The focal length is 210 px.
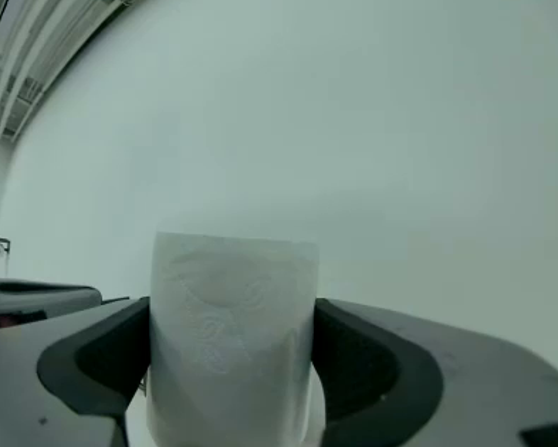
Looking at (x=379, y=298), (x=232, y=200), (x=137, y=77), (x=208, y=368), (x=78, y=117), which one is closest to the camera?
(x=208, y=368)

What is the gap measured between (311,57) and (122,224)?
43.2 centimetres

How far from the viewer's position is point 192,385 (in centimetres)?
8.9

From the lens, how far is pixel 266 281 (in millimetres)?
95

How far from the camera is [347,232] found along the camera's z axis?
0.22m

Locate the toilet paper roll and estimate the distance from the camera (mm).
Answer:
[233,332], 92 mm

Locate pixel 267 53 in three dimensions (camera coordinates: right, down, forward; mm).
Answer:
(-6, -266, 278)

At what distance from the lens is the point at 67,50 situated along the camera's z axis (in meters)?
0.81

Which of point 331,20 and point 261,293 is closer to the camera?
point 261,293

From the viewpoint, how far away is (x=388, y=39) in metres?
0.22

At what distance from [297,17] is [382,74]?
0.615 ft

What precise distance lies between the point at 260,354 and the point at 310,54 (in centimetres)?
34.3

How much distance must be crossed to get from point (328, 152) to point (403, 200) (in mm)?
94

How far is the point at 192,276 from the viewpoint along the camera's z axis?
0.09m

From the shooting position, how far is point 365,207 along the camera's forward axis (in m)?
0.22

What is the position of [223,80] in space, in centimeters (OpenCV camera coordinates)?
(-8.3, -23.8, 29.9)

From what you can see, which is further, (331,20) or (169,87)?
(169,87)

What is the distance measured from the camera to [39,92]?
40.03 inches
